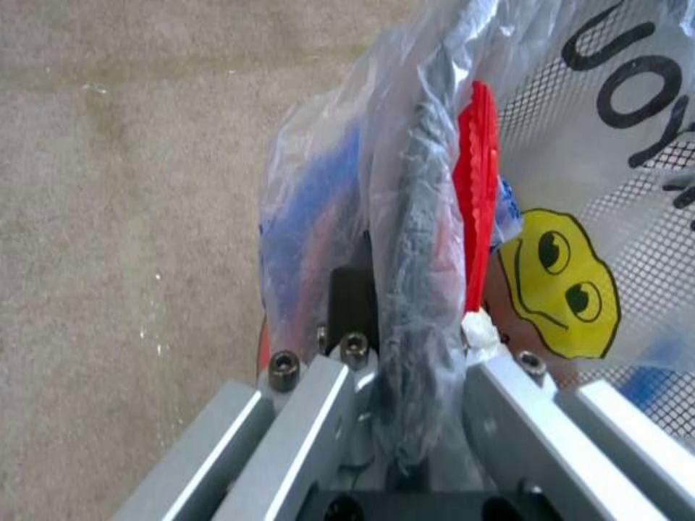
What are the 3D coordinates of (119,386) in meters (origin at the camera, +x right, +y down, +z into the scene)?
(-0.267, 0.115, 0.413)

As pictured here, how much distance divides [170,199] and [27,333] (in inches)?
8.07

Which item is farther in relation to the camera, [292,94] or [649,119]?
[292,94]

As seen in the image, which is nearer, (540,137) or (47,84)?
(540,137)

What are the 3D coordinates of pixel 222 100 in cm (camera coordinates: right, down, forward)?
(-21.8, -20.4, 62.4)

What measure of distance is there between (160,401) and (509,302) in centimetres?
39.5

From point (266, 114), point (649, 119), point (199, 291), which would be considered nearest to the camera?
point (649, 119)

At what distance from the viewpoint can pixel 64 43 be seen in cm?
55.6

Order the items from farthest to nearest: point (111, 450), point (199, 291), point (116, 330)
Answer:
1. point (199, 291)
2. point (116, 330)
3. point (111, 450)

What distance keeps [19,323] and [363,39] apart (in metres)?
0.741

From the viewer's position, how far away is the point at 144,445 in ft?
1.309

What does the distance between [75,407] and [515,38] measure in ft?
1.601

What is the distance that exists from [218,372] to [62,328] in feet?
0.597

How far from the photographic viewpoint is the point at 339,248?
0.123 meters

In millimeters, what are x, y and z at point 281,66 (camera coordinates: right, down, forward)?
(-130, -282, 706)

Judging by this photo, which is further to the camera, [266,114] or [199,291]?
[266,114]

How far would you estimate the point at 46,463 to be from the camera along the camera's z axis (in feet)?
1.206

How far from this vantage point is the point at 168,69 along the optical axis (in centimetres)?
60.8

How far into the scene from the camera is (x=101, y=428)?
393 mm

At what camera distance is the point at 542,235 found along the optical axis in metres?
0.204

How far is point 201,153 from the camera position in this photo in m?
0.569

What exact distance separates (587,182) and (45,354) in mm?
528

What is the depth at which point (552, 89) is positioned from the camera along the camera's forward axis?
15.2 cm
